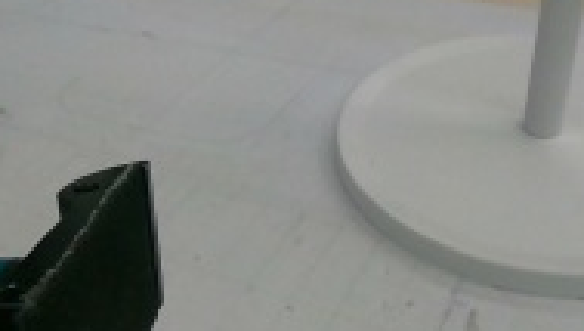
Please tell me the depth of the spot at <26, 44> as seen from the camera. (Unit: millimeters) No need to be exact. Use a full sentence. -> The distance between the lens and the spot at <26, 44> is 488 mm.
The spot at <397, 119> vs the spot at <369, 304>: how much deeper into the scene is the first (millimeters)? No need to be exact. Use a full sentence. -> The spot at <397, 119> sits deeper in the scene than the spot at <369, 304>, by 83 mm.
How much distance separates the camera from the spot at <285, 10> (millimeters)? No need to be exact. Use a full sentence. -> The estimated depth of the spot at <285, 10> from the camera is 498 mm.
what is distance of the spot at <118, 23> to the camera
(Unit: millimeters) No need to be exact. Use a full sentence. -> Judging by eye, the spot at <118, 23> is 506 mm from the camera.
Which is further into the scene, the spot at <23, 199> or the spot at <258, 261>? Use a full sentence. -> Between the spot at <23, 199> and the spot at <258, 261>, the more distant from the lens is the spot at <23, 199>.
